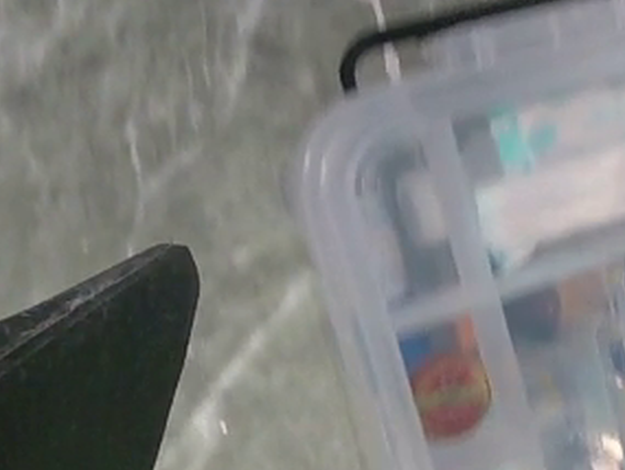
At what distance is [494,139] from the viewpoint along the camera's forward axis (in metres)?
0.237

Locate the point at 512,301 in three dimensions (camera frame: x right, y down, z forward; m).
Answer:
(0.057, 0.019, 0.240)

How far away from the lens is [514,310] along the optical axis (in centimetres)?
24.1

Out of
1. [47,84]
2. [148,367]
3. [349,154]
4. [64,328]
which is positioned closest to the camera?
[64,328]

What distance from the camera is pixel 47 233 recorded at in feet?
1.122

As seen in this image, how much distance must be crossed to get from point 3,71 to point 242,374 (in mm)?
146

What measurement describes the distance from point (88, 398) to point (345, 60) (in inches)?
10.15

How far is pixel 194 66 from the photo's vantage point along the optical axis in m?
0.346

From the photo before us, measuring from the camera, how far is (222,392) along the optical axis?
0.357 meters

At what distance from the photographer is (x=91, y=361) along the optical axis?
0.389 ft

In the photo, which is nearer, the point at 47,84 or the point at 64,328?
the point at 64,328

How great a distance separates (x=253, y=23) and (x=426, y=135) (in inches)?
5.58

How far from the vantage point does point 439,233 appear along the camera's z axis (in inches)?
9.25

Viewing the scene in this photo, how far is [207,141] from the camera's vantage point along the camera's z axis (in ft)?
1.144

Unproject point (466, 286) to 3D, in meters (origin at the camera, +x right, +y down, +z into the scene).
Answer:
(0.043, 0.014, 0.238)

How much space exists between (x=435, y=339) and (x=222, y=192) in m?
0.142

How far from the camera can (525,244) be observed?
0.242 meters

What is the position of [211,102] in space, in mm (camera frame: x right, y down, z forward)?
(-39, -53, 348)

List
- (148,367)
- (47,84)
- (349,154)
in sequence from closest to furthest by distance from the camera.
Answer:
(148,367) < (349,154) < (47,84)

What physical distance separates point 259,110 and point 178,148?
3.5cm

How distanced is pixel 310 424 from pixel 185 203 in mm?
103

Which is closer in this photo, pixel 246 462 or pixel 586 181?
pixel 586 181

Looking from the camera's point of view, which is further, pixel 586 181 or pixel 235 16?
pixel 235 16
